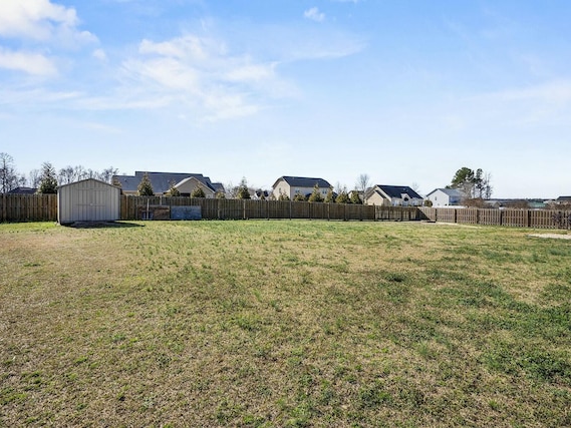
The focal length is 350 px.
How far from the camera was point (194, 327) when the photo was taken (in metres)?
4.25

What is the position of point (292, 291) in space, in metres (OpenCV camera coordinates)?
(0.12, 1.29, 5.84)

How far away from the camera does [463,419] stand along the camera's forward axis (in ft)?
8.70

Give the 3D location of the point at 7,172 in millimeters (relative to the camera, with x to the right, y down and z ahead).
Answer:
(-49387, -7272, 61947)

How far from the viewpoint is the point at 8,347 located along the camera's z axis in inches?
141

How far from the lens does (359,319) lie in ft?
15.2

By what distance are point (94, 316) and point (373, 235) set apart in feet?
40.8

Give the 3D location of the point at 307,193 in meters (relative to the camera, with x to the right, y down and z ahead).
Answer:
(3.68, -3.32, 58.79)

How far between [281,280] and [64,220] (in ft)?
52.3

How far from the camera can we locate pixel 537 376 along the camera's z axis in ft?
10.7

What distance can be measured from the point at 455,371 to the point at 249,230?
13.6m

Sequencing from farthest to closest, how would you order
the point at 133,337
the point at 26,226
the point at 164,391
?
the point at 26,226 > the point at 133,337 > the point at 164,391

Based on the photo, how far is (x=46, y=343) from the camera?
3.71m

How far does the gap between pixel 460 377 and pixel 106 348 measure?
347 cm

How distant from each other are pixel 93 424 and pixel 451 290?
5439 millimetres

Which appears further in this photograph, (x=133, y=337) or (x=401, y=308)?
(x=401, y=308)

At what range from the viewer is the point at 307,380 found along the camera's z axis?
3.13 m

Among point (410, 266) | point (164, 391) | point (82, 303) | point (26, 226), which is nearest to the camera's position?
point (164, 391)

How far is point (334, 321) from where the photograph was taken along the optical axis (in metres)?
4.56

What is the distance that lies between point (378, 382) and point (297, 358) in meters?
0.82

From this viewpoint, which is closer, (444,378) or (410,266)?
(444,378)

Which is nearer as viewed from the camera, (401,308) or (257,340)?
(257,340)

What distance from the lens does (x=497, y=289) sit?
19.8ft
